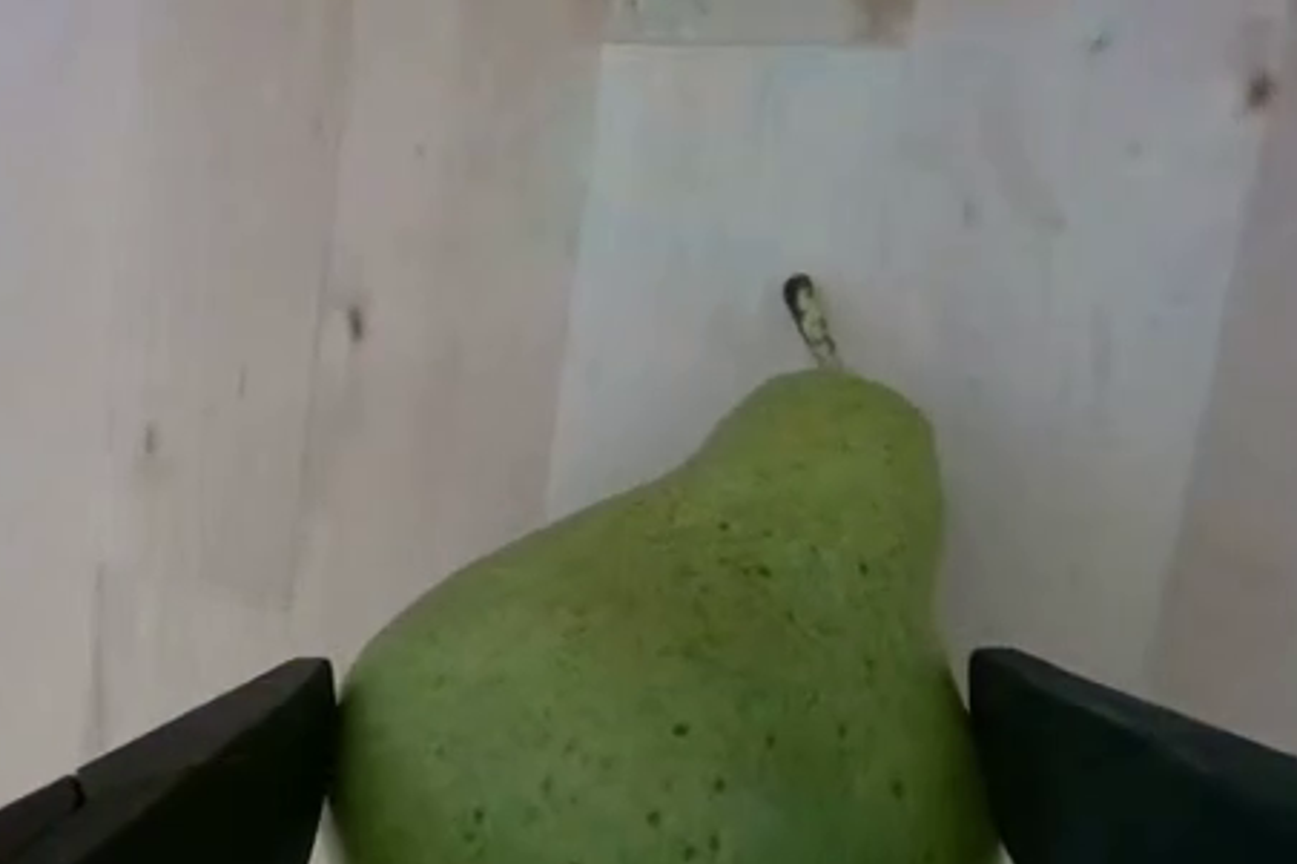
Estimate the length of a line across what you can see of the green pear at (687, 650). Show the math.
Actual span ≈ 6.1 cm
Opposite edges: (362, 650), (945, 650)
Span in pixels = 945 − 362 = 583 px
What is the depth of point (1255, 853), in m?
0.07
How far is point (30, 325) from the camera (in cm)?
18.1
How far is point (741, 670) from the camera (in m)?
0.09
